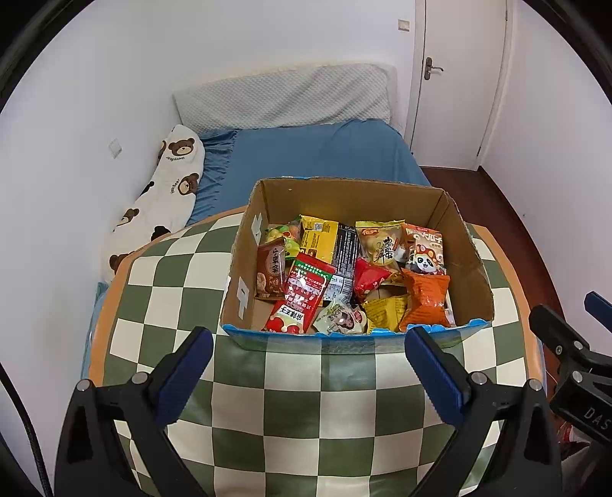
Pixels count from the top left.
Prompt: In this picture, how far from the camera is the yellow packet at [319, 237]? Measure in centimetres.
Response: Its depth is about 35.8 cm.

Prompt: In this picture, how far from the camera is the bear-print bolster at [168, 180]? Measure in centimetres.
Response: Its depth is about 93.3 cm.

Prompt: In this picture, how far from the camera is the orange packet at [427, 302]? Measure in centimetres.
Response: Its depth is about 25.9 cm.

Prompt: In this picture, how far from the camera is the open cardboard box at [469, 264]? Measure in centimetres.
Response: Its depth is about 29.3 cm.

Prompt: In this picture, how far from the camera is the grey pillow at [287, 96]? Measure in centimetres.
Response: Its depth is about 129.8 cm.

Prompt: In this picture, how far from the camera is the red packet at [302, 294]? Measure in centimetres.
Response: Its depth is about 31.0 cm.

